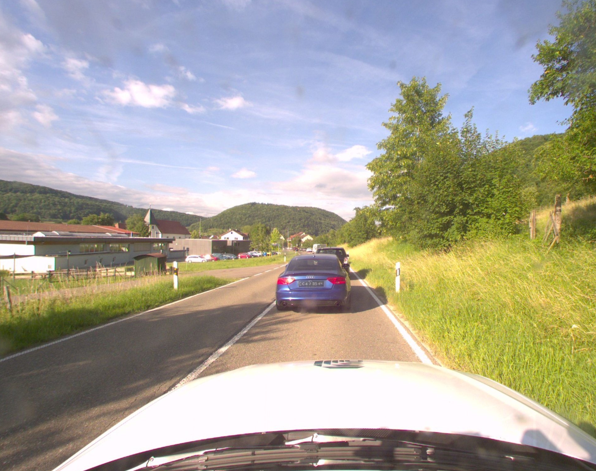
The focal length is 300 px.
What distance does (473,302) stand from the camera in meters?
5.76

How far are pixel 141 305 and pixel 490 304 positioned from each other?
832 cm

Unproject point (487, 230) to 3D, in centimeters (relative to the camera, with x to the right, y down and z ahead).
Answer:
(960, -24, 1406)

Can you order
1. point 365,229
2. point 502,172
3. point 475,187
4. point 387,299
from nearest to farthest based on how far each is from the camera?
point 387,299
point 502,172
point 475,187
point 365,229

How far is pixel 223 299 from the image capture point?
30.6 ft

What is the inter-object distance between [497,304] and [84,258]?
5912cm

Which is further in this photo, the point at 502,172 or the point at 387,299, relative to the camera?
the point at 502,172

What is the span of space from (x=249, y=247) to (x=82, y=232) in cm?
4242

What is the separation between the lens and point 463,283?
6.64 metres

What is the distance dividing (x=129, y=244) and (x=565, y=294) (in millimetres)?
70736

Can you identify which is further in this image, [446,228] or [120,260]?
[120,260]

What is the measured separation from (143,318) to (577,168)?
32.2 feet

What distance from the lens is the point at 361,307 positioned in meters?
7.51

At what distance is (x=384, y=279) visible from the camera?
1163cm

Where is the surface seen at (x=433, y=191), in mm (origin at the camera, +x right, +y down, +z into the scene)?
(7756, -2484, 16251)

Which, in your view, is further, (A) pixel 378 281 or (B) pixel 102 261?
(B) pixel 102 261

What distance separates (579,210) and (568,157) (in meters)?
11.4

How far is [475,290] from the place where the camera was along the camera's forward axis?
6.40 meters

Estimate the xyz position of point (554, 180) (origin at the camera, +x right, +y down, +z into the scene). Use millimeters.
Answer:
(5857, -1249, 6204)

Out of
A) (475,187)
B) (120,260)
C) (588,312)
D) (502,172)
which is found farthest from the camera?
(120,260)

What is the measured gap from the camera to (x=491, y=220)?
13.9 m

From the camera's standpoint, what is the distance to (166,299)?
30.4 ft

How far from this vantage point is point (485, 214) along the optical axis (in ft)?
51.8
